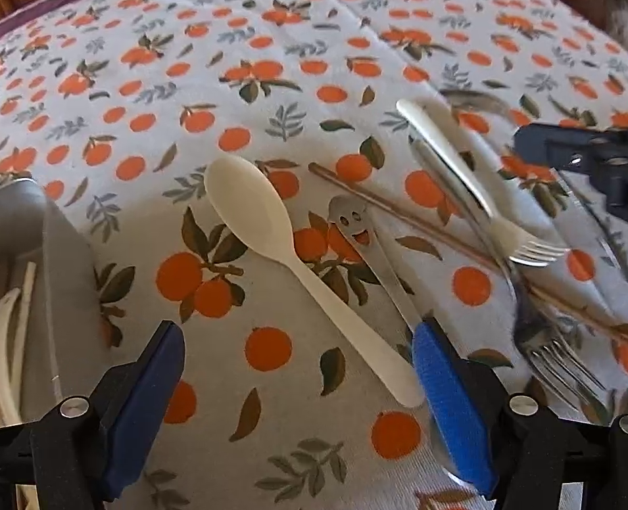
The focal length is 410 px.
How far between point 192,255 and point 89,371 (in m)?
0.083

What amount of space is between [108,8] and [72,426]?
1.682 feet

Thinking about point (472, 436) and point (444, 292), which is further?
point (444, 292)

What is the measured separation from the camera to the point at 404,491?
5.59 inches

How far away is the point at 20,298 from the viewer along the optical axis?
186 mm

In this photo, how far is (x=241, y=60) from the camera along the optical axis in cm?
29.4

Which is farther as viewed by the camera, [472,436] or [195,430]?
[195,430]

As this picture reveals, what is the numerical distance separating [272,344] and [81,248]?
0.113 m

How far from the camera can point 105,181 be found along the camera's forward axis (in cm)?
23.3

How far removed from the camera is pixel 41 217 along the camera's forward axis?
7.29 inches

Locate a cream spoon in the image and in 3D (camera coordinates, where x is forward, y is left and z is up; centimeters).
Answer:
(254, 215), at (20.2, 3.0, 2.0)

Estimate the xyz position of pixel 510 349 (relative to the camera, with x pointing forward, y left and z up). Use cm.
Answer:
(17.0, -9.2, -4.5)

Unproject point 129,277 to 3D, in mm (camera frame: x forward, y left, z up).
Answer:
(197, 96, -13)

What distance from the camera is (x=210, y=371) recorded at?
0.563 ft

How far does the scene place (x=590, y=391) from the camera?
0.155m

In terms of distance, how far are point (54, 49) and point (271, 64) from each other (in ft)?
0.928

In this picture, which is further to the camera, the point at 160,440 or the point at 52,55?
the point at 52,55

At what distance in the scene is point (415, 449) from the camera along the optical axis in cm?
15.1
